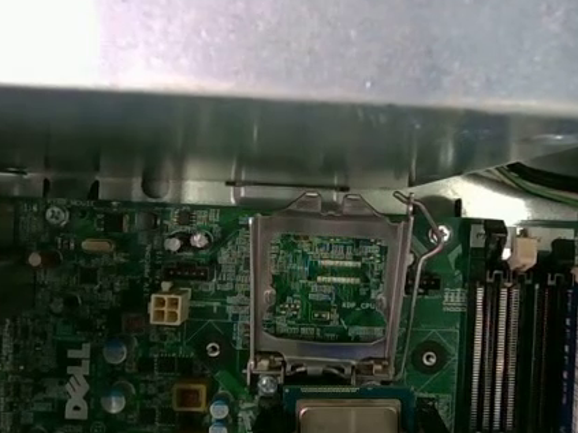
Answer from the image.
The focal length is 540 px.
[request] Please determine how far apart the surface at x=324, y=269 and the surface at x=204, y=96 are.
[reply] 147 mm
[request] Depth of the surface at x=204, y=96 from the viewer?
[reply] 49 mm
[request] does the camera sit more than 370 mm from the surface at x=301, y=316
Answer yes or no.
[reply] no
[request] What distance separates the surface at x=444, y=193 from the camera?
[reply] 197 mm
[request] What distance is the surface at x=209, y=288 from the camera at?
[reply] 192 mm
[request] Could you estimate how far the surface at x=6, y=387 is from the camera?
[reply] 194 mm
